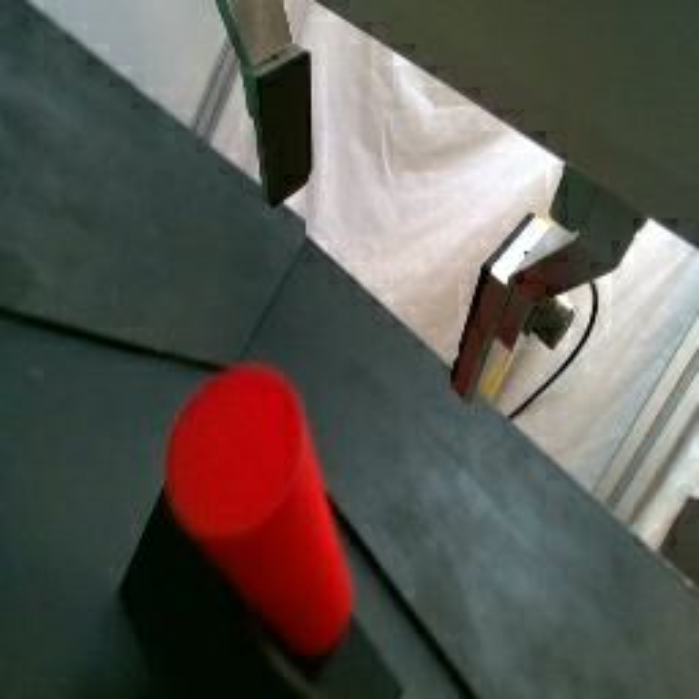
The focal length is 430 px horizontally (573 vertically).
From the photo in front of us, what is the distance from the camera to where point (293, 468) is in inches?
5.53

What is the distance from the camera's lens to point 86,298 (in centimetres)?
37.3

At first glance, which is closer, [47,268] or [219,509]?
[219,509]

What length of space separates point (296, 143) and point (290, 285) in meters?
0.459

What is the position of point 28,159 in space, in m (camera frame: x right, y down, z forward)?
(-0.256, -0.119, 0.347)

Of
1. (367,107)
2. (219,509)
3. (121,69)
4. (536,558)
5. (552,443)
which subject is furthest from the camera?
(121,69)

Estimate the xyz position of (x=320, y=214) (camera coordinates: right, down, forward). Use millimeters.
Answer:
(-38, -195, 803)

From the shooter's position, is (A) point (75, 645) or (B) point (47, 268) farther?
(B) point (47, 268)

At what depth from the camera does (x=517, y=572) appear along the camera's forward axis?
1.256 ft

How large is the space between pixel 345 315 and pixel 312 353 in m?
0.066

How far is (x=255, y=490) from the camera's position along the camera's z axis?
5.45 inches

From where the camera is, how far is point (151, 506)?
28.1cm

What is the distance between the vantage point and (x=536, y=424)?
0.553 m

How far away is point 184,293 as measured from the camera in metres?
0.461

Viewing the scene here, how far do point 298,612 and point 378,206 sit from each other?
0.627 meters

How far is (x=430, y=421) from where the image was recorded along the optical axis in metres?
0.474

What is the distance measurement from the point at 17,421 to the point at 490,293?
0.939 ft

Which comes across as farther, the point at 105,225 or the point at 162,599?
the point at 105,225

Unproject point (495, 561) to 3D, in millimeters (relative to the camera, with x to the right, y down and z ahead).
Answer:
(141, 143, 389)

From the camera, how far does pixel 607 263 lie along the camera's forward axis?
9.0 cm

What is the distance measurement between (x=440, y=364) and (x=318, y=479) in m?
0.379

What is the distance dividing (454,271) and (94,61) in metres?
0.490

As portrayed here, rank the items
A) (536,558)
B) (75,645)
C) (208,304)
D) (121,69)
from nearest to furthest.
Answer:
(75,645), (536,558), (208,304), (121,69)
